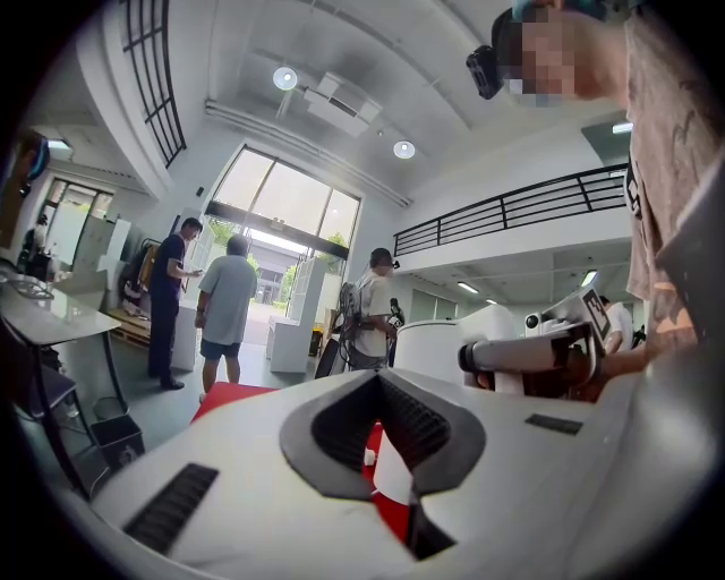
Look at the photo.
In this picture, how far from the camera is point (420, 173)? Round it.
Answer:
4.1 meters.
In this picture, how far from the camera is point (414, 278)? Round it.
Answer:
5.1 meters.
In this picture, how far from the camera is point (305, 170)? Round it.
Answer:
3.4 meters.
In this picture, how far from the camera is point (452, 202)? Round it.
Answer:
3.3 meters.
